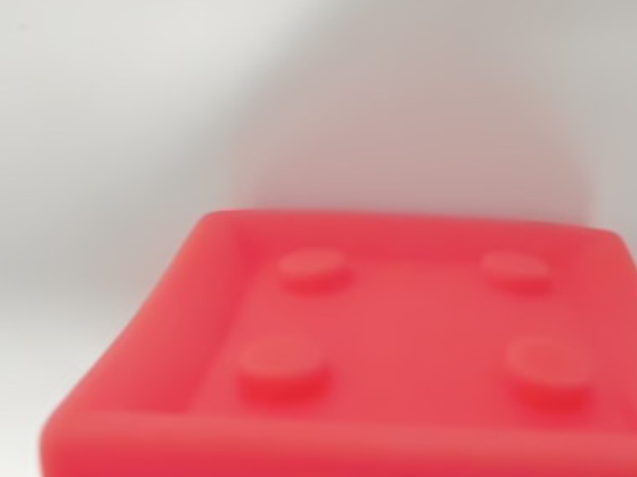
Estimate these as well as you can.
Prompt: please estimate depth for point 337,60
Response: Looks like 4.2 inches.

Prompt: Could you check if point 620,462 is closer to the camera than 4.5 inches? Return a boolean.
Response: true

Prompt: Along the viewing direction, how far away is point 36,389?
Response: Maybe 5.0 inches.

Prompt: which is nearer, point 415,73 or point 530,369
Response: Point 530,369, I think.

